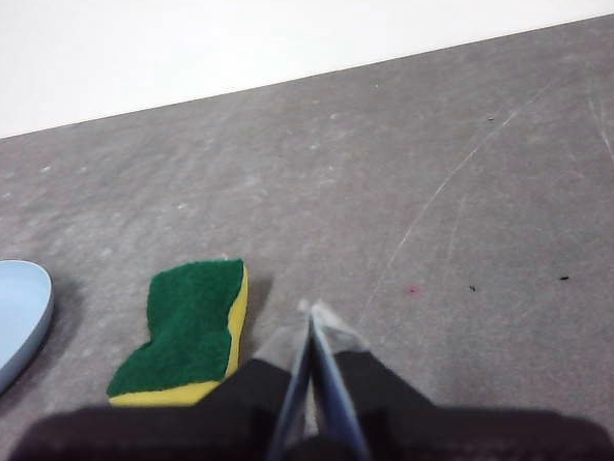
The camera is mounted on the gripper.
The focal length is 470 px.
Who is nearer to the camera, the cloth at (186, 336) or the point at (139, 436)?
The point at (139, 436).

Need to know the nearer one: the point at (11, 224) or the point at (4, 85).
The point at (11, 224).

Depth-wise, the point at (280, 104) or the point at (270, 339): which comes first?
The point at (270, 339).

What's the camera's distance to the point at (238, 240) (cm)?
About 40.5 cm.

